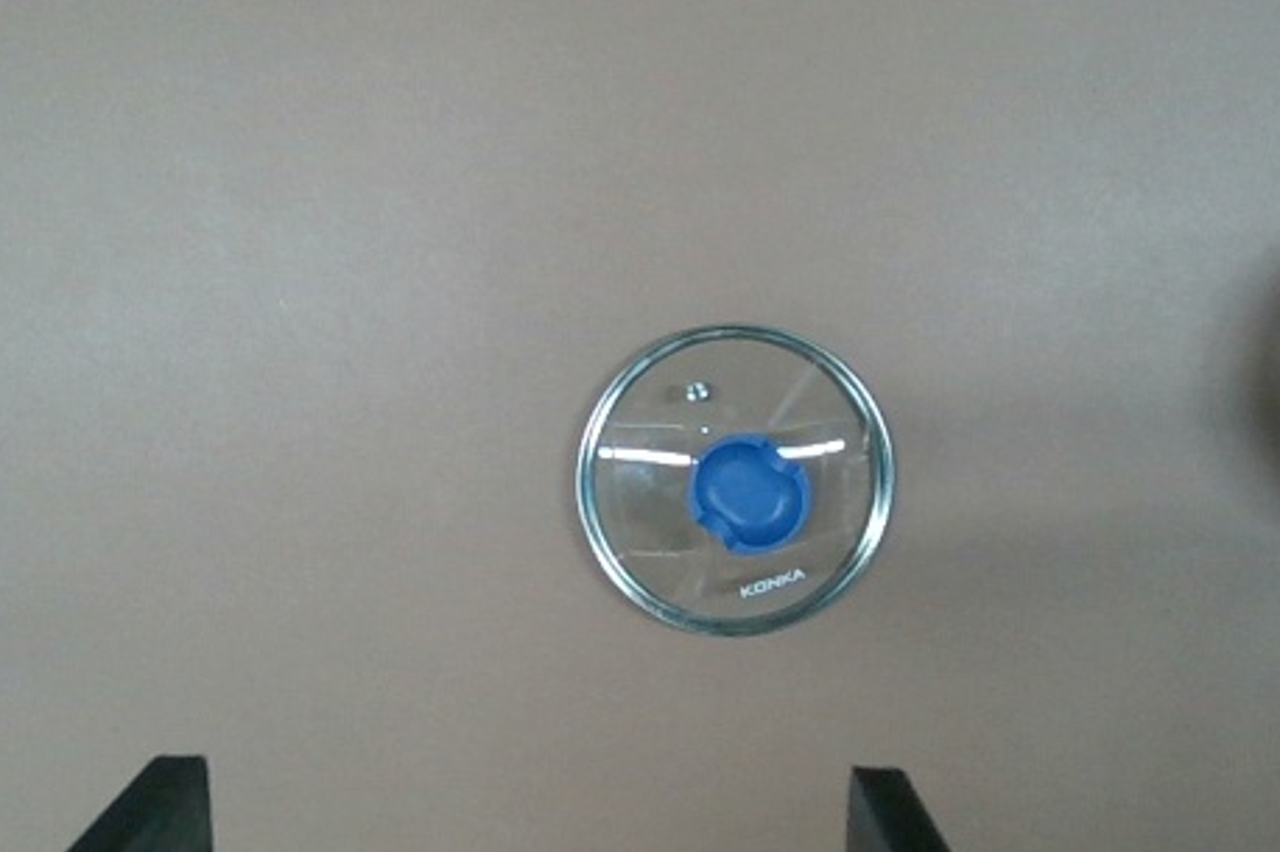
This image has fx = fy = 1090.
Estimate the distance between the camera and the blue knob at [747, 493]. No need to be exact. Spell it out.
Fifty-five centimetres.
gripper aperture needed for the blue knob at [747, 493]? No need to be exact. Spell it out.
Six centimetres.
